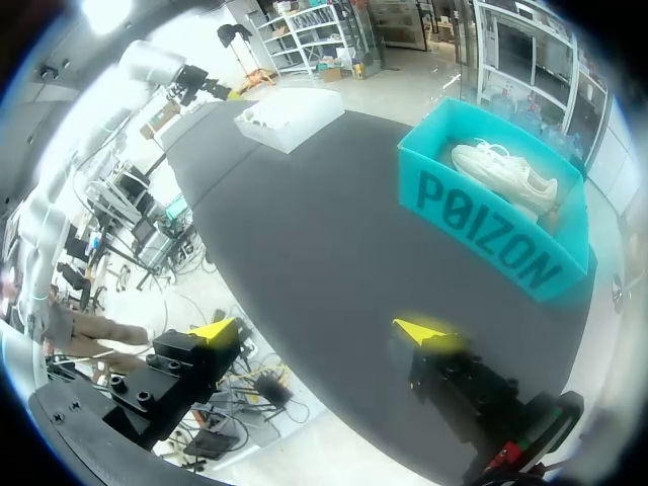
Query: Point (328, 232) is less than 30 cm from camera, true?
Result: no
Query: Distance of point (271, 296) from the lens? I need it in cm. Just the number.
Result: 43.7
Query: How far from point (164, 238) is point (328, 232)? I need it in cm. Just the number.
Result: 191.7
